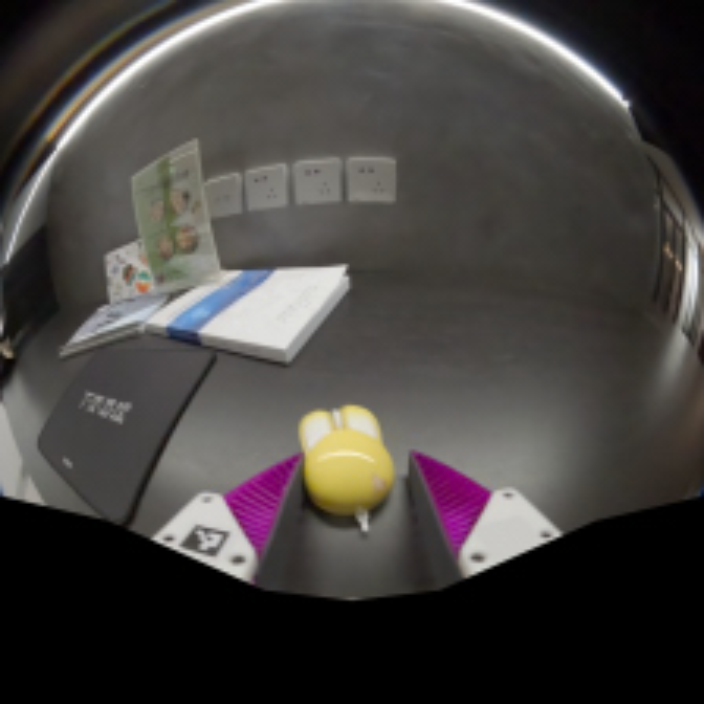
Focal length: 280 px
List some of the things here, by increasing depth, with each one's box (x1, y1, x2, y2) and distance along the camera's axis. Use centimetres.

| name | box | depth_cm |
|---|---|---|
| yellow computer mouse | [299, 405, 396, 515] | 15.3 |
| thin white booklet | [145, 267, 349, 365] | 35.3 |
| white wall socket | [346, 157, 396, 204] | 43.3 |
| white wall socket | [292, 157, 343, 204] | 44.2 |
| white wall socket | [245, 163, 289, 211] | 45.0 |
| white wall socket | [204, 173, 242, 220] | 46.0 |

